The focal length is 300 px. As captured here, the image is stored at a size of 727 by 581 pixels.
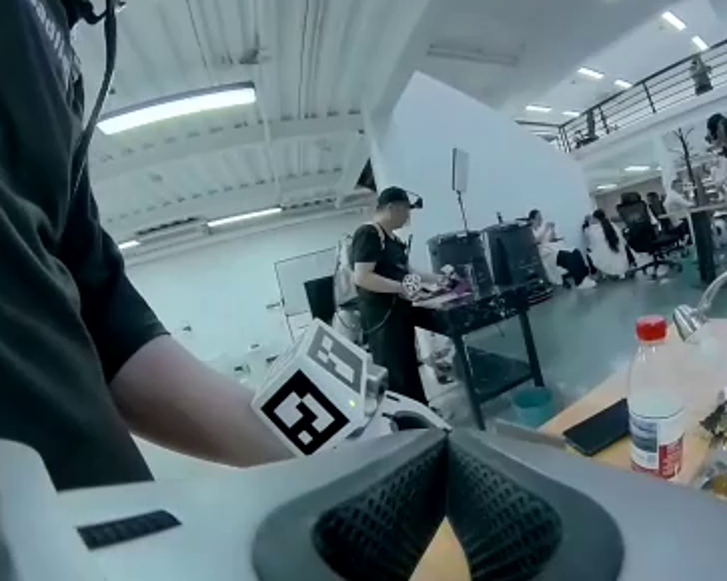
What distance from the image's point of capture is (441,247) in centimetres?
289.6

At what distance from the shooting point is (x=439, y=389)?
8.103ft

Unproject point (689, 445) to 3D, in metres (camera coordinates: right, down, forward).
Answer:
(0.435, 0.230, 0.234)

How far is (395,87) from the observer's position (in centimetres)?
240.6

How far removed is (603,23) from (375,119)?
284.6 cm

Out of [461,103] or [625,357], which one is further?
[461,103]

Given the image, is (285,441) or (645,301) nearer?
(285,441)

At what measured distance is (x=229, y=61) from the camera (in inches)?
78.87

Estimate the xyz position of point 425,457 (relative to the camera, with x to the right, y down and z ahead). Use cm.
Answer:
(1.7, 5.4, 8.9)

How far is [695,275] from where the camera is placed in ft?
6.614

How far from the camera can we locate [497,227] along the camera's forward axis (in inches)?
123.42

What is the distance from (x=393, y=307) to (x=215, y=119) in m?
2.633

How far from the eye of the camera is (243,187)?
4.486m

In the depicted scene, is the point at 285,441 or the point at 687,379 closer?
the point at 285,441

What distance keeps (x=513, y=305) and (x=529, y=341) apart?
0.783 ft

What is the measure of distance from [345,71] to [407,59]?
652 mm

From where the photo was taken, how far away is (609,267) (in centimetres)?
294.2

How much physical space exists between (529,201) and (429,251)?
1.634 meters

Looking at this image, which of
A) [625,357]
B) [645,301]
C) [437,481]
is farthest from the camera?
[645,301]

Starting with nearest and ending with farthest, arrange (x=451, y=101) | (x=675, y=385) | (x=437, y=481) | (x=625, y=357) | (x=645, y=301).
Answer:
(x=437, y=481), (x=675, y=385), (x=625, y=357), (x=645, y=301), (x=451, y=101)

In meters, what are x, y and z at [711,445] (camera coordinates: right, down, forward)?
(0.453, 0.226, 0.207)

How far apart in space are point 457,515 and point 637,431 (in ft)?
0.989

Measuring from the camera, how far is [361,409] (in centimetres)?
21.1
